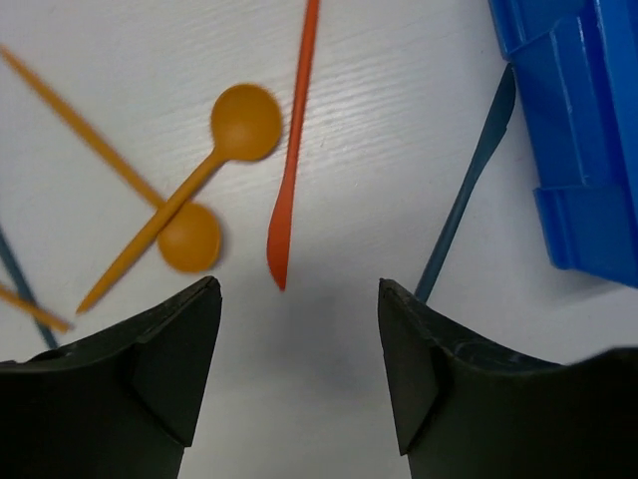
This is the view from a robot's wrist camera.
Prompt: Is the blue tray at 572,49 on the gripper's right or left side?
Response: Right.

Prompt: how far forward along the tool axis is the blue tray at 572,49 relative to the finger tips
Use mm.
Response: 93 millimetres.

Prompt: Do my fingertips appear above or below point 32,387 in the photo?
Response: Above.

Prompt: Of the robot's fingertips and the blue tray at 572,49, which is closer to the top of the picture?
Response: The blue tray at 572,49.

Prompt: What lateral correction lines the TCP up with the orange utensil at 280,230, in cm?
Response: 1.4 centimetres left.

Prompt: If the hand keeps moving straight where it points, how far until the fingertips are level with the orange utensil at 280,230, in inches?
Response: 3.1 inches.

